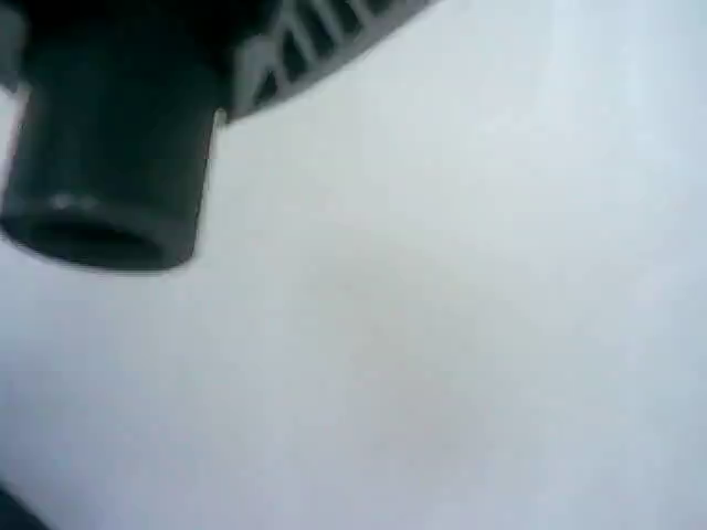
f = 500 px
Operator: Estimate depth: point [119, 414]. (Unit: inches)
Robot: 9.0 in.
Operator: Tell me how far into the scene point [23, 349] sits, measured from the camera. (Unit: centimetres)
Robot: 23.9 cm.
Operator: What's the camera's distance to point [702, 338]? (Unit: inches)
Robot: 6.4 in.
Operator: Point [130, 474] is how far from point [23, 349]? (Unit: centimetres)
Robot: 7.8 cm.
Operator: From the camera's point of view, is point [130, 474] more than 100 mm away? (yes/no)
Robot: Yes.
